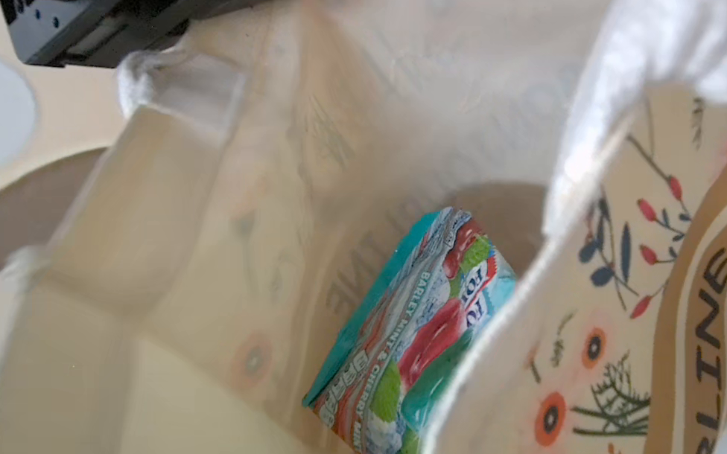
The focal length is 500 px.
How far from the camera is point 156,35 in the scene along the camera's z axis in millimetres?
200

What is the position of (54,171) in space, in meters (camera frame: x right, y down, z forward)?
(-0.176, -0.029, 0.332)

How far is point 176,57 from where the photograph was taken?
0.228 metres

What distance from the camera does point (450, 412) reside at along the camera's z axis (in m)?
0.074

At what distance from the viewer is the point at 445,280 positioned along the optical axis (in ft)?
0.750

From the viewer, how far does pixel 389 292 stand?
25.5 cm

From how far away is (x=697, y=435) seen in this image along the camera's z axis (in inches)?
5.26

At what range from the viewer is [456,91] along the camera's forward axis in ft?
0.848

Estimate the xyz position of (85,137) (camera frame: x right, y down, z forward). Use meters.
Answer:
(-0.157, -0.048, 0.327)

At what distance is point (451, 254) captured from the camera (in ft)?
0.759

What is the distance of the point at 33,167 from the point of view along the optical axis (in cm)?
32.8
